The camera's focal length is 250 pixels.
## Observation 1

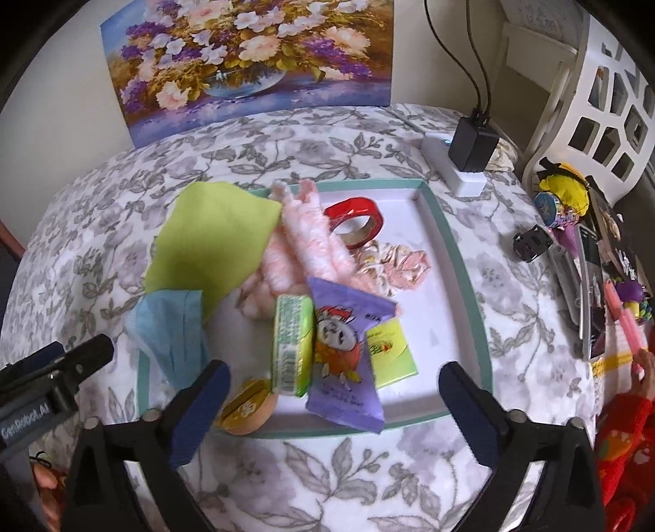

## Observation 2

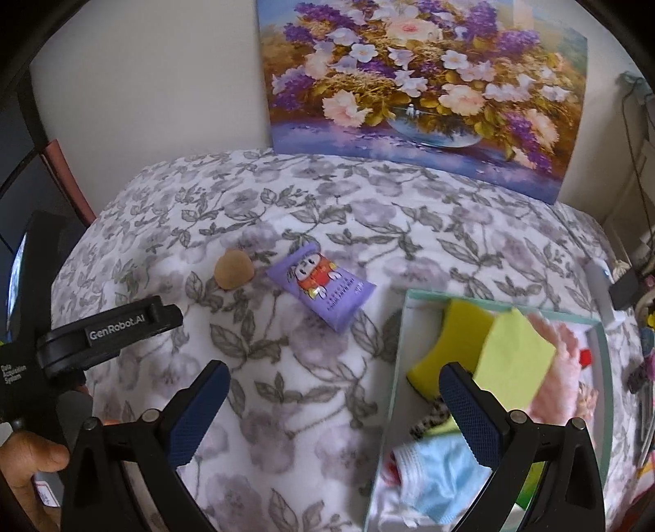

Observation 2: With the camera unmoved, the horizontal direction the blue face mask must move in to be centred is left.
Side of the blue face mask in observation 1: left.
